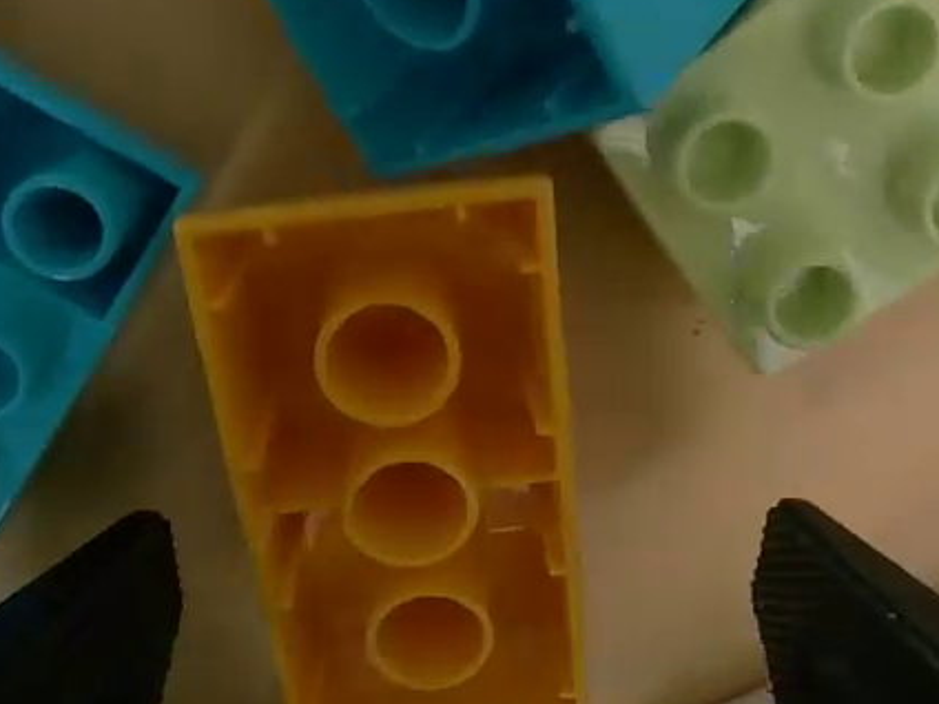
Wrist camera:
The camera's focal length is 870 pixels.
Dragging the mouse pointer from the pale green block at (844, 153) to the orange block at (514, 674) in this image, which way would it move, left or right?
Left.
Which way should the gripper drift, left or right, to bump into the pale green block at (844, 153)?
Right.
